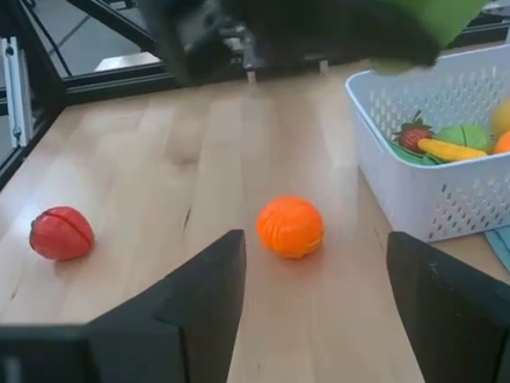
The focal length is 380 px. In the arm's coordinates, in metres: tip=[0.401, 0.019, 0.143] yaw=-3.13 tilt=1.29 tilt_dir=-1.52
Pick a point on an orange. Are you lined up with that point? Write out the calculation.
Orange: pixel (290, 228)
Spot straight below the gripper: below the image
Error right in the image ≈ -0.023 m
Error up in the image ≈ 0.133 m
Image right, in the arm's axes = (cos(yaw), sin(yaw)) = (cos(-3.13), sin(-3.13)) = (-1.000, -0.012)
Image up, in the arm's axes = (-sin(yaw), cos(yaw)) = (0.012, -1.000)
Move = error right × image right + error up × image up = -0.023 × (-1.000, -0.012) + 0.133 × (0.012, -1.000) = (0.025, -0.133) m
Target = tip + move = (0.401, 0.019) + (0.025, -0.133) = (0.426, -0.114) m
Distance to move = √(0.025² + (-0.133)²) = 0.135 m
Lined up (within 0.02 m)? 0.135 ≥ 0.02, so no
